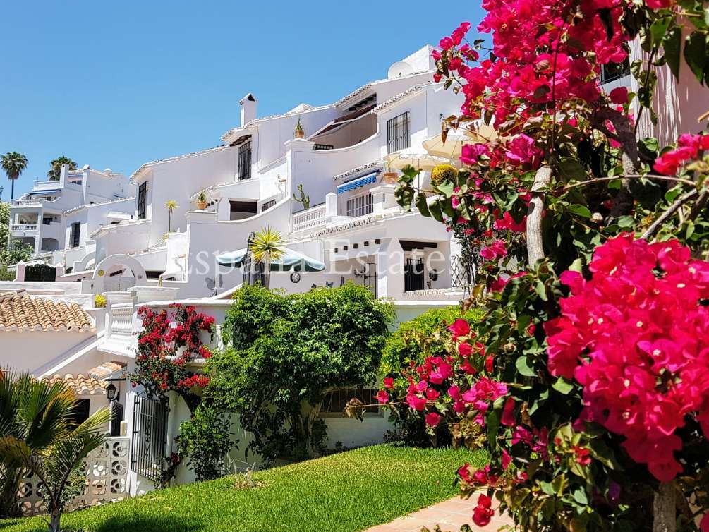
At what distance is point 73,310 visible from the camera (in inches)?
917

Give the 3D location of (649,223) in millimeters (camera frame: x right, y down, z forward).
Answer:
(1200, -175, 2708)

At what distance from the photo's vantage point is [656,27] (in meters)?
2.00

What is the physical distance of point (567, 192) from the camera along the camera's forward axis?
2890 millimetres

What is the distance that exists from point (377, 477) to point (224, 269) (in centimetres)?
1778

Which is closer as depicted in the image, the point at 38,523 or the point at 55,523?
the point at 55,523

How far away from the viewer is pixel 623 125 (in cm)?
328

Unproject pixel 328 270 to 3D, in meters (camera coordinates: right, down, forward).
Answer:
(-1.07, 0.18, 25.68)

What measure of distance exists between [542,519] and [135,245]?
1534 inches

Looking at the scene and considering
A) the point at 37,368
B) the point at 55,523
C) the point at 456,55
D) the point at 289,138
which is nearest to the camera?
the point at 456,55

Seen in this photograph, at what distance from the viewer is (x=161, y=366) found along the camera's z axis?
573 inches

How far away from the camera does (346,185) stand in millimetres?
32082

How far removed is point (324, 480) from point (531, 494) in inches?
355

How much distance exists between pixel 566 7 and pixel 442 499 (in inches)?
322

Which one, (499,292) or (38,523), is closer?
(499,292)

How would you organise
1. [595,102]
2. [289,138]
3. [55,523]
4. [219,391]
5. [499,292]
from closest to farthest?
[499,292] < [595,102] < [55,523] < [219,391] < [289,138]

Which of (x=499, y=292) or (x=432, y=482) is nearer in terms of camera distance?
(x=499, y=292)

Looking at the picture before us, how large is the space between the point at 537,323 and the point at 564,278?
0.32 m

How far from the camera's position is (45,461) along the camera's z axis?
383 inches

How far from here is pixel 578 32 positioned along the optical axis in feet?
9.52

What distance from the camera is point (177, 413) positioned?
1509cm

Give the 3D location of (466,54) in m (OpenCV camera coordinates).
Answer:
(0.72, -1.37, 4.21)

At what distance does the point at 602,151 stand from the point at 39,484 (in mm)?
14629
